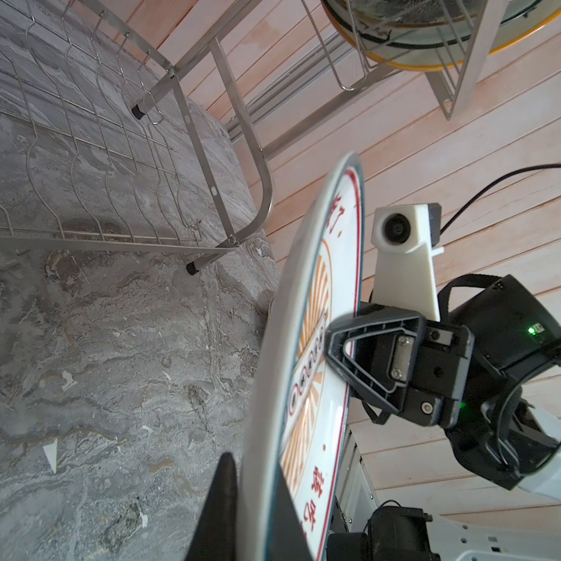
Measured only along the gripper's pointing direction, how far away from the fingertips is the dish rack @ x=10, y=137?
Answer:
Approximately 234 millimeters.
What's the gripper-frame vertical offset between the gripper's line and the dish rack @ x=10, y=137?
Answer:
Up 74 millimeters.
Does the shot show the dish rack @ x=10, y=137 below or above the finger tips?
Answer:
Above.
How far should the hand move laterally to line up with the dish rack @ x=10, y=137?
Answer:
Left 206 millimeters.
